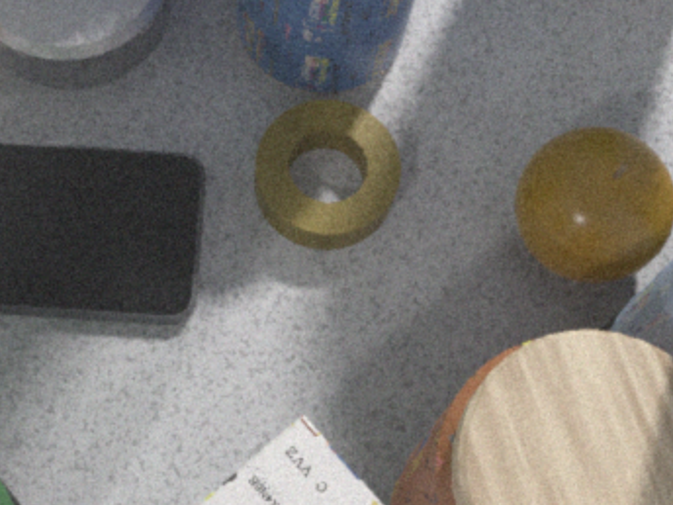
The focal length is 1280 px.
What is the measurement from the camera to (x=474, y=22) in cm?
56.6

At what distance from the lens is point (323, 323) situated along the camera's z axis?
51.3cm

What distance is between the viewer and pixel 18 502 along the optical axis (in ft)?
1.552

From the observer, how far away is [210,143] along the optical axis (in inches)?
21.06

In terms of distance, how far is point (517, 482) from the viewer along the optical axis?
1.191 ft

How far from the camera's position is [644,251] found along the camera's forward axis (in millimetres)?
490
